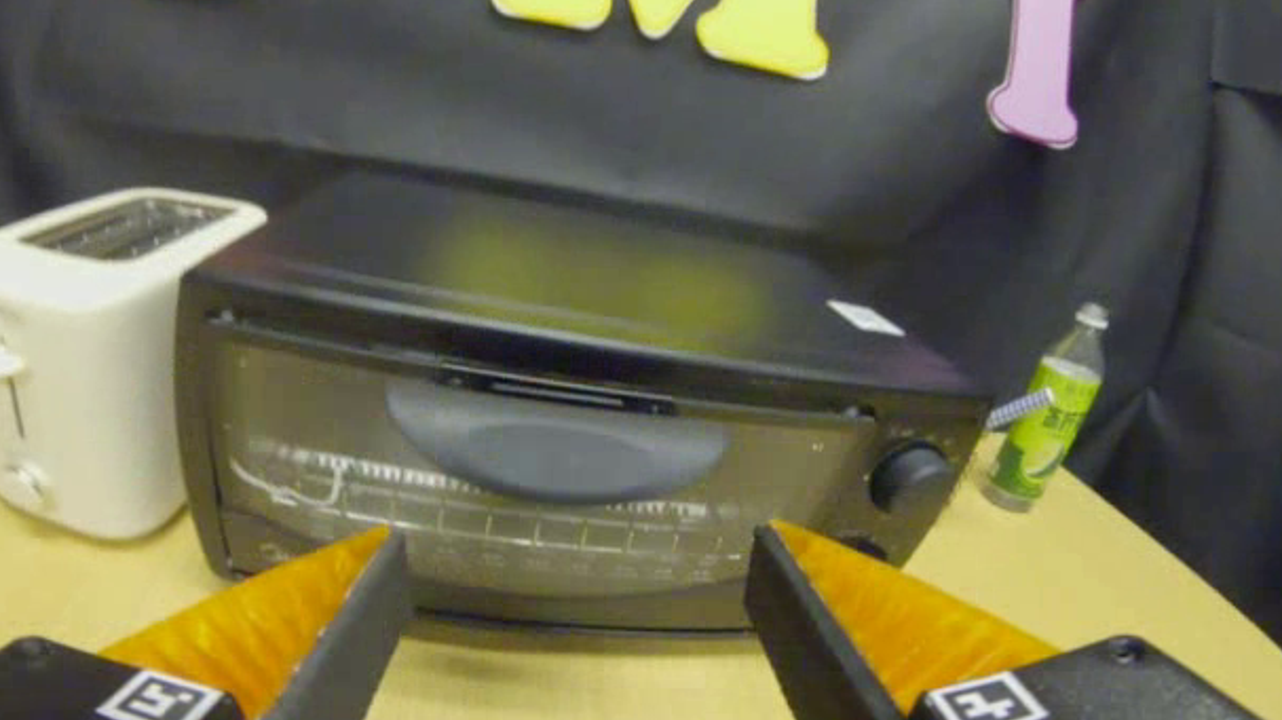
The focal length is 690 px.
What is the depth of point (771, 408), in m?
0.223
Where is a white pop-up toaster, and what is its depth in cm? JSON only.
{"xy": [81, 351], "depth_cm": 22.9}
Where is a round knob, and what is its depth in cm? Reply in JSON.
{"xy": [909, 476], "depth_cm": 22.4}
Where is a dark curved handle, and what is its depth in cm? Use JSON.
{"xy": [554, 442], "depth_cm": 21.5}
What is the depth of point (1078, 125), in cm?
73.1
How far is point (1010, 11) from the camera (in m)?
0.679
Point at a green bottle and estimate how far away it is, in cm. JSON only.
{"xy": [1057, 423], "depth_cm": 45.4}
